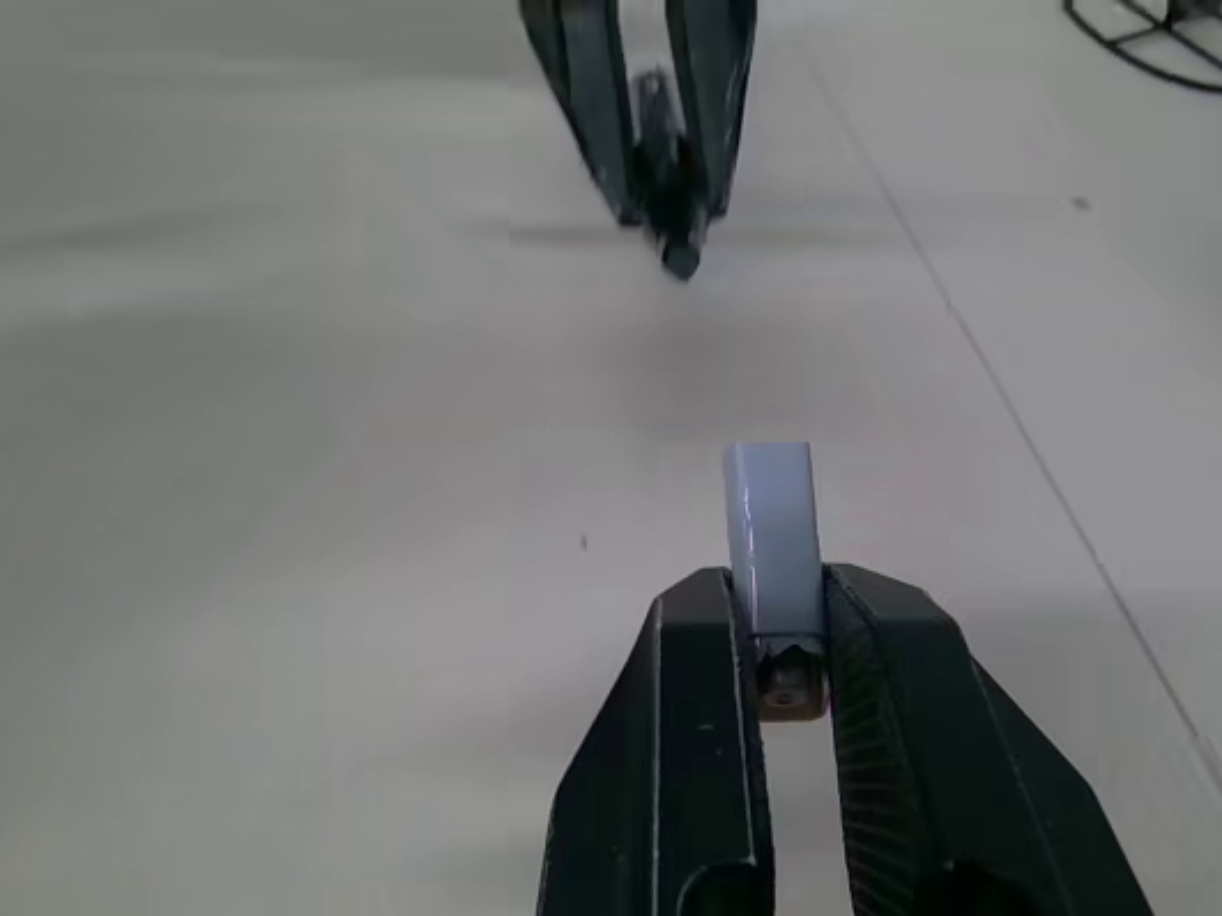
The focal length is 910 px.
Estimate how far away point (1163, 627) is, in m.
0.253
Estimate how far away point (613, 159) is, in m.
0.133
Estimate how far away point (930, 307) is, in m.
0.314
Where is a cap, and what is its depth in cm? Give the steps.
Pixel: (767, 542)
Endpoints: (763, 442), (793, 721)
Size in pixels = √((793 − 763)² + (721 − 442)²) = 281 px
Real size ≈ 3.1 cm
Distance = focal length × real size / size in pixels = 910 × 3.1 / 281 = 10.0 cm
